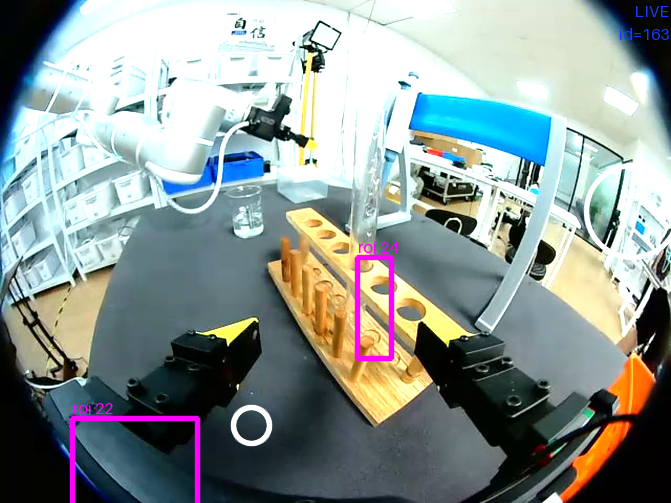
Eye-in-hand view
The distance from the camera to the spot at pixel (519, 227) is 218.7 cm.
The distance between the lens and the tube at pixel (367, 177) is 14.2 cm.
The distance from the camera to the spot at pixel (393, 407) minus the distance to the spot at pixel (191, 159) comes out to -13.9 cm.
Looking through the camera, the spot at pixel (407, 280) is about 30.5 cm away.
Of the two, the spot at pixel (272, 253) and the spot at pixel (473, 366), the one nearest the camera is the spot at pixel (473, 366).
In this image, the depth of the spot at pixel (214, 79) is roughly 116.5 cm.
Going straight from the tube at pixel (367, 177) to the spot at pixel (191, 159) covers 30.5 cm.
